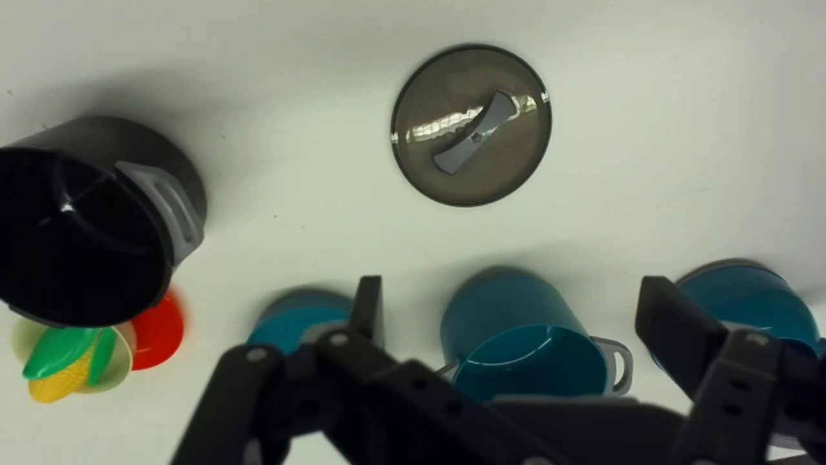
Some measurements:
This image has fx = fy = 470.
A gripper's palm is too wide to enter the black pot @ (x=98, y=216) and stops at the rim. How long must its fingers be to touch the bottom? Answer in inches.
3 inches
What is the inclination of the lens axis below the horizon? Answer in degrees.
63 degrees
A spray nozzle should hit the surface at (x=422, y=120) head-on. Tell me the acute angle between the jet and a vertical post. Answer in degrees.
0 degrees
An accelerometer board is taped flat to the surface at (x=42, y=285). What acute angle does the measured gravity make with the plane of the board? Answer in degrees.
11 degrees
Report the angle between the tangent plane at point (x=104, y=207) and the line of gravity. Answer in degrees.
84 degrees
